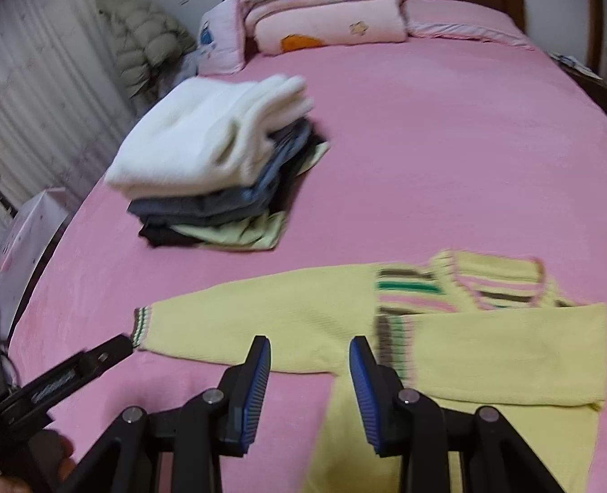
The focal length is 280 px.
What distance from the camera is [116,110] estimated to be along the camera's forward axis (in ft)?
4.43

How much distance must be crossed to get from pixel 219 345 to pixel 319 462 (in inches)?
6.06

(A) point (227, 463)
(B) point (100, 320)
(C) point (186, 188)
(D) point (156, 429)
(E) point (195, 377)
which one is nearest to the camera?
(D) point (156, 429)

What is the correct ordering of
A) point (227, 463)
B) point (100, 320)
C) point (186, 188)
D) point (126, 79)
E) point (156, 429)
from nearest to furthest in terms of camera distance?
point (156, 429) < point (227, 463) < point (186, 188) < point (100, 320) < point (126, 79)

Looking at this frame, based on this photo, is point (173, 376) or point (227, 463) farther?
point (173, 376)

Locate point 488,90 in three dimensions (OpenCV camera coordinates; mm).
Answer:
(448, -399, 485)

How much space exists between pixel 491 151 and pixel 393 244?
0.865 feet

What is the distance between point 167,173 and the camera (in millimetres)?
298

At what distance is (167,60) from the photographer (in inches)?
48.15

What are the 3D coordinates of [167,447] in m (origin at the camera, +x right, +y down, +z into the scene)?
(-0.041, 0.058, 0.058)

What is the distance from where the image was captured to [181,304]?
0.32m

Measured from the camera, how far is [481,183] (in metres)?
0.32

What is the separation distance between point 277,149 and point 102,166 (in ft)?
5.44

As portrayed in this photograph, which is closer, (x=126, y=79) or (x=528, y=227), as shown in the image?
(x=528, y=227)

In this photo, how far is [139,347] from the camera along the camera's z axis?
289mm

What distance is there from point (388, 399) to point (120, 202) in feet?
2.35

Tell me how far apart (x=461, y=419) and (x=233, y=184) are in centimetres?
30.2

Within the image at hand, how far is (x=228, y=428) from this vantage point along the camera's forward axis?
0.06 m

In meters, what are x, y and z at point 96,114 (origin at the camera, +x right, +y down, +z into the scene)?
(-1.299, -0.870, 1.224)

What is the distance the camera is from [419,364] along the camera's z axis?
21.0 centimetres

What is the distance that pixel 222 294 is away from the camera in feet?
1.01

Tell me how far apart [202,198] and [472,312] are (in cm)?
33.4

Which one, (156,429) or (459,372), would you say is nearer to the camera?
(156,429)
